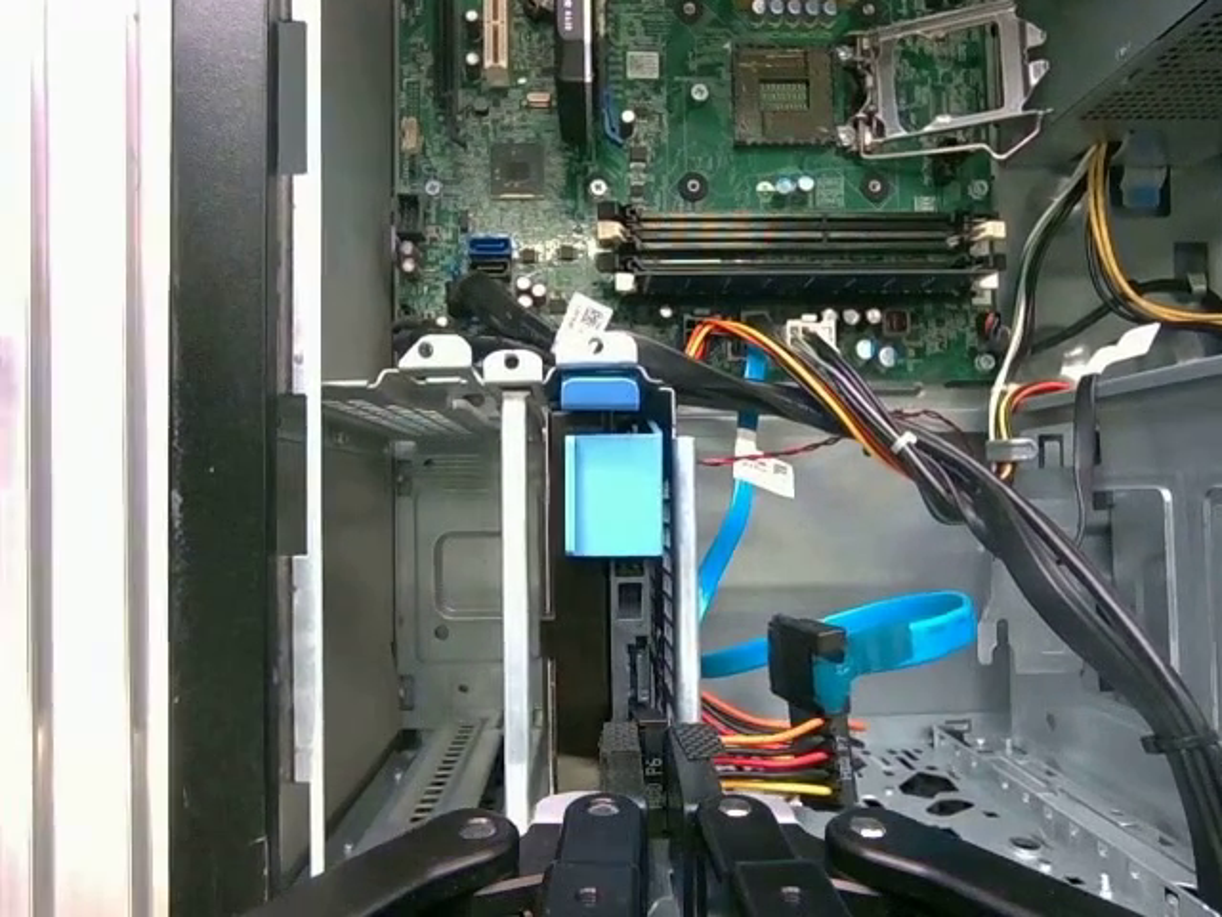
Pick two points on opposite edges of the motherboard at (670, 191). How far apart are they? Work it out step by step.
Physical size ~ 24.2 cm
Edges: (396, 191), (991, 191)
Size in pixels = 991 - 396 = 595 px
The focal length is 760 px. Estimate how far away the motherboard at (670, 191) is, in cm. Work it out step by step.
Distance = focal length * physical size / size in pixels = 760 * 24.2 / 595 = 30.9 cm
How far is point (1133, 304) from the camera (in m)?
0.28
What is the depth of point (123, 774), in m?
0.31
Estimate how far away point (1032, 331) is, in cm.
30.6
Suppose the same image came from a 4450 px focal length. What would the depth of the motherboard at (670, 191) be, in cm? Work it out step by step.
Distance = focal length * physical size / size in pixels = 4450 * 24.2 / 595 = 181.0 cm
